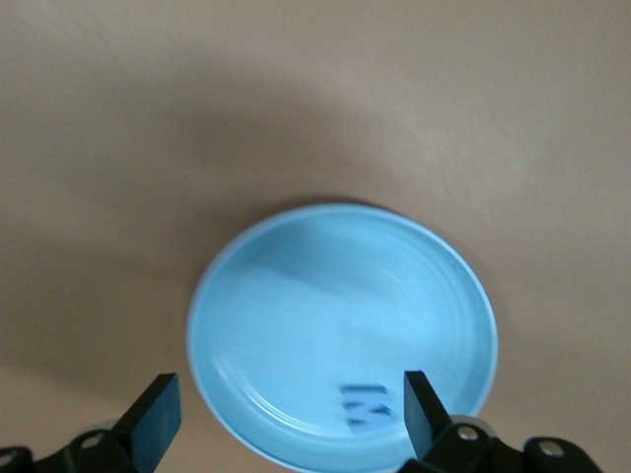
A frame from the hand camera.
To bring the tool in line with the blue plate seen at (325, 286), nudge it right.
For the jaws to point directly at the blue plate, the camera frame direction is up.
To center on the blue zigzag uppercase letter, the arm must translate right.
The gripper's remaining advance to be level with the blue plate is 9 cm.
In the wrist camera image, pointing straight at the blue zigzag uppercase letter requires the gripper to move down.
Along the tool axis, the blue zigzag uppercase letter sits beyond the tool tip by 10 cm.
